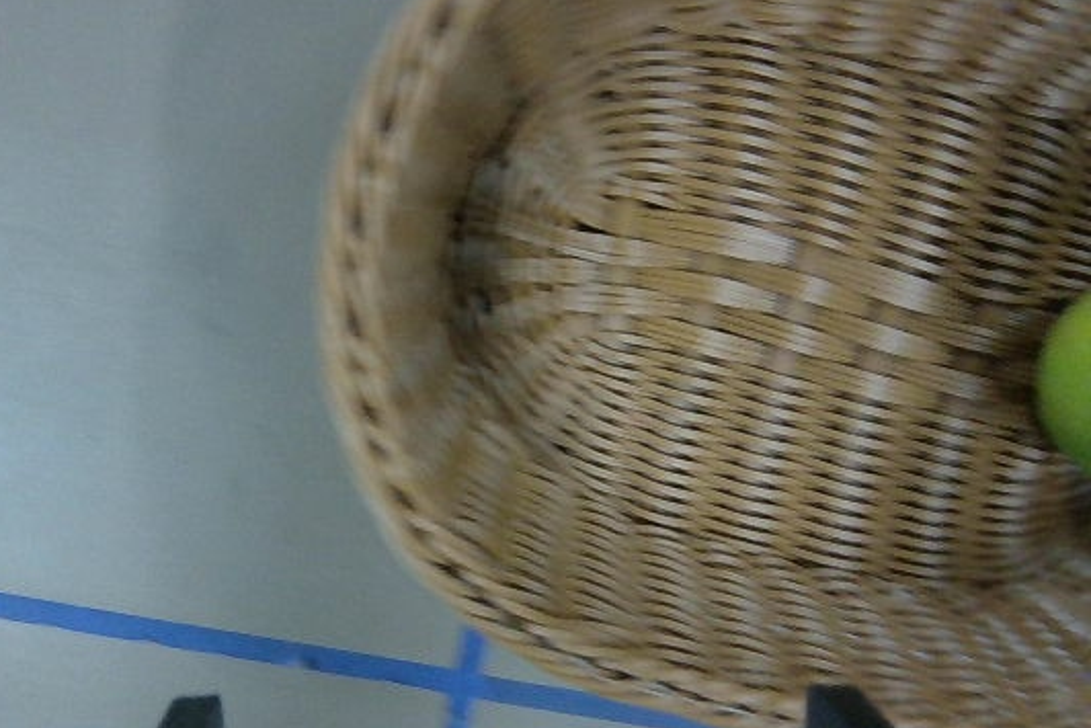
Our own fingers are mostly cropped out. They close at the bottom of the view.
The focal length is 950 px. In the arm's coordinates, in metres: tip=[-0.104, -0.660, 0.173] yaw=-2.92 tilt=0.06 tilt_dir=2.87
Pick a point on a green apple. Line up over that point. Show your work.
Green apple: at (1053, 370)
Where the gripper would land: (461, 521)
Offset right in the picture ≈ 0.199 m
Offset up in the picture ≈ 0.031 m
Picture right, in the arm's axes = (cos(yaw), sin(yaw)) = (cos(-2.92), sin(-2.92)) = (-0.976, -0.220)
Picture up, in the arm's axes = (-sin(yaw), cos(yaw)) = (0.220, -0.976)
Move = offset right × picture right + offset up × picture up = 0.199 × (-0.976, -0.220) + 0.031 × (0.220, -0.976) = (-0.187, -0.074) m
Goal = tip + move = (-0.104, -0.660) + (-0.187, -0.074) = (-0.291, -0.734) m
Length of the move = √((-0.187)² + (-0.074)²) = 0.201 m
Already lined up (within 0.02 m)? 0.201 ≥ 0.02, so no
